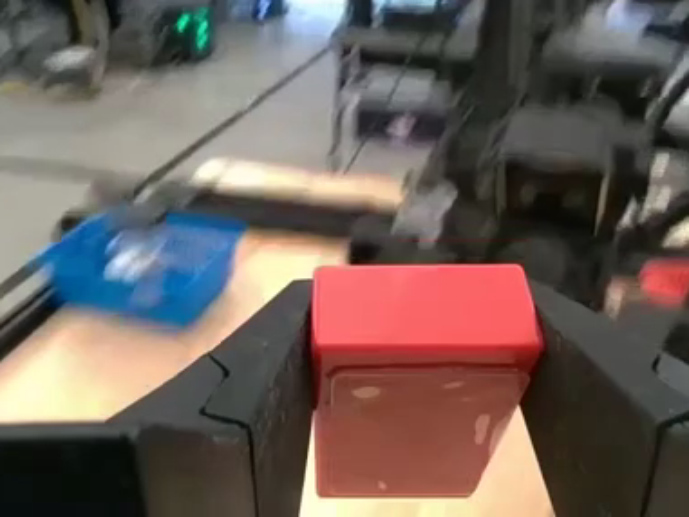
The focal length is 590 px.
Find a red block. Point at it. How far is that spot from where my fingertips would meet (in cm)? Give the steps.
Where the fingertips would meet: pixel (410, 300), depth ≈ 11.0 cm
Red block: pixel (425, 329), depth ≈ 8.5 cm
Forward = object depth − fingertip depth = 8.5 − 11.0 = -2.5 cm
Right of the fingertips ≈ 0.0 cm
Down from the fingertips ≈ 0.0 cm
Total distance = √(forward² + right² + down²) = √((-2.5)² + 0.0² + 0.0²) = 2.5 cm
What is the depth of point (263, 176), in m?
0.79
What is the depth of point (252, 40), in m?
5.25
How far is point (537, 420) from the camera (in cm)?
8.9
